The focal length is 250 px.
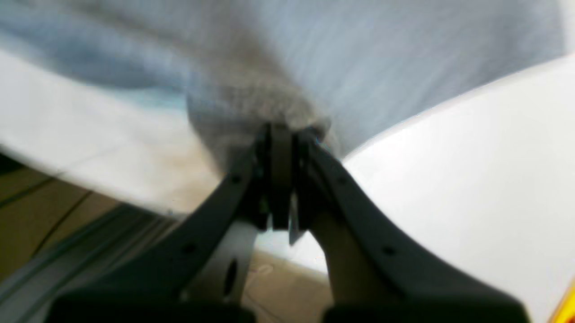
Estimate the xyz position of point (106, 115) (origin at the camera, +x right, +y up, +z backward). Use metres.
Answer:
(-0.167, 0.043, -0.225)

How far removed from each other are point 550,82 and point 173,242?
0.323 m

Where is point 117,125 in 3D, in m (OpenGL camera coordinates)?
(-0.159, 0.034, -0.228)

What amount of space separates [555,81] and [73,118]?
443 mm

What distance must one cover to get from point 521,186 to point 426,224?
0.102 meters

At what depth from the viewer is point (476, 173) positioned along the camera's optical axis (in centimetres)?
25.3

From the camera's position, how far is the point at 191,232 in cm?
6.2

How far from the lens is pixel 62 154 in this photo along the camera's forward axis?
237mm

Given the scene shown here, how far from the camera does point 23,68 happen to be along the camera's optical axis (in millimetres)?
211

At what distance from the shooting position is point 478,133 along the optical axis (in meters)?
0.239

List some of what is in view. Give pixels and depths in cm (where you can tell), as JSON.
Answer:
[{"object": "t-shirt", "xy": [381, 58]}, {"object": "table", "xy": [471, 179], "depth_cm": 25.5}]

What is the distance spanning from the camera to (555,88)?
8.66 inches

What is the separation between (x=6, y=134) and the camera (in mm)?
230

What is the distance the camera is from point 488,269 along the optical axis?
0.930 feet

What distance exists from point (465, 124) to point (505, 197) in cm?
9.7
